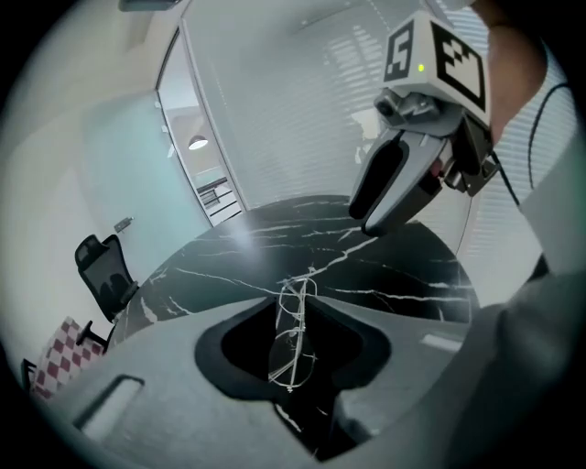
The surface at (328, 196) or the black marble table at (394, 276): which one is nearer the camera?
The black marble table at (394, 276).
The surface at (179, 156) or the surface at (245, 110): which one is nearer the camera?
The surface at (245, 110).
The surface at (261, 286) or the surface at (179, 163): which one is nearer the camera?
The surface at (261, 286).
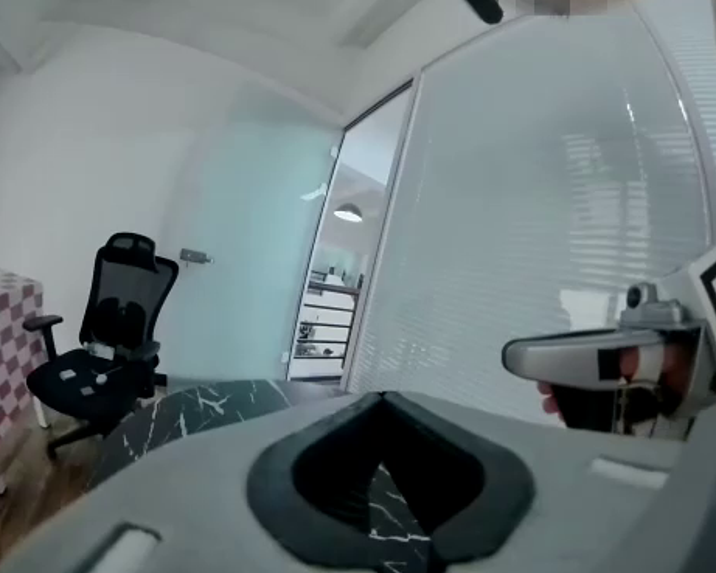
The surface at (331, 250) or the surface at (404, 263): which one is nearer the camera?
The surface at (404, 263).
The surface at (525, 92) or the surface at (432, 72): which one is nearer the camera?
The surface at (525, 92).
The surface at (530, 177) or the surface at (225, 311): which one is nearer the camera?
The surface at (530, 177).
